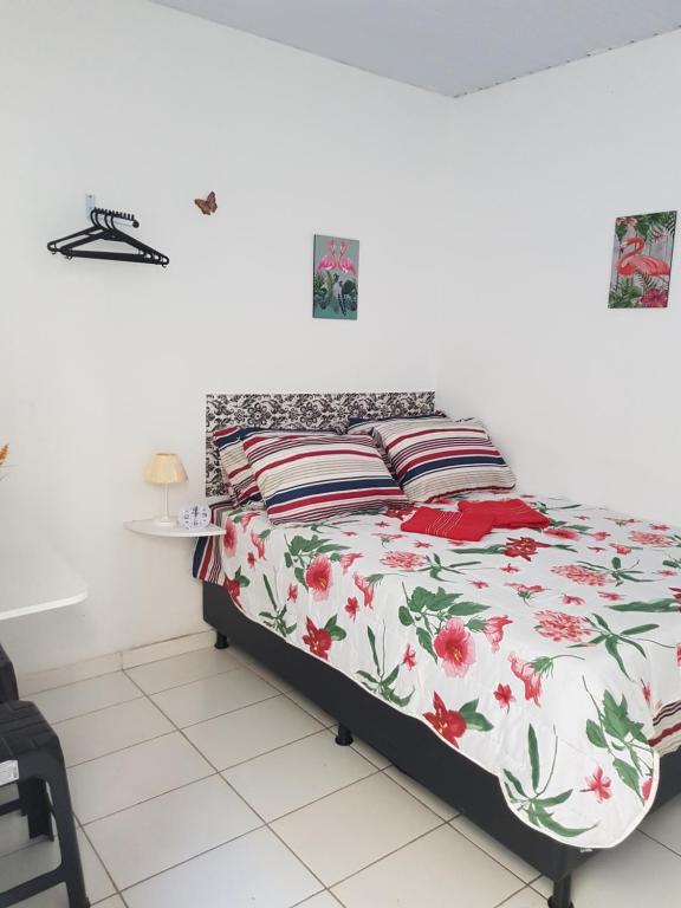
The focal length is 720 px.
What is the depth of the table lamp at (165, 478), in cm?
283.4
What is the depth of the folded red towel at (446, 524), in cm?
263.3
